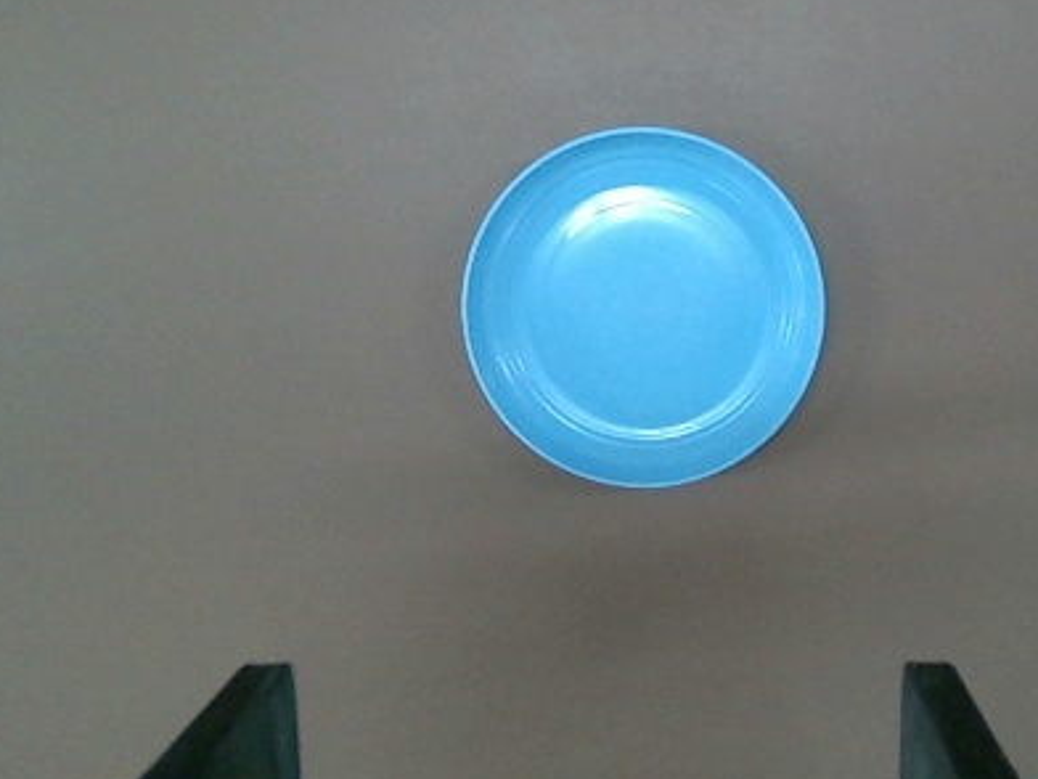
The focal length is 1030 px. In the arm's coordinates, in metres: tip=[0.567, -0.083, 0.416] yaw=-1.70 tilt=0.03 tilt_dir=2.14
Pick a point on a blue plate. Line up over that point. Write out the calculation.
Blue plate: pixel (644, 279)
Spot straight below the gripper: (669, 328)
Gap right in the image ≈ -0.014 m
Gap up in the image ≈ 0.027 m
Image right, in the arm's axes = (cos(yaw), sin(yaw)) = (cos(-1.70), sin(-1.70)) = (-0.129, -0.992)
Image up, in the arm's axes = (-sin(yaw), cos(yaw)) = (0.992, -0.129)
Move = gap right × image right + gap up × image up = -0.014 × (-0.129, -0.992) + 0.027 × (0.992, -0.129) = (0.029, 0.010) m
Goal = tip + move = (0.567, -0.083) + (0.029, 0.010) = (0.596, -0.073) m
Length of the move = √(0.029² + 0.010²) = 0.031 m
Lined up already (within 0.02 m)? 0.031 ≥ 0.02, so no
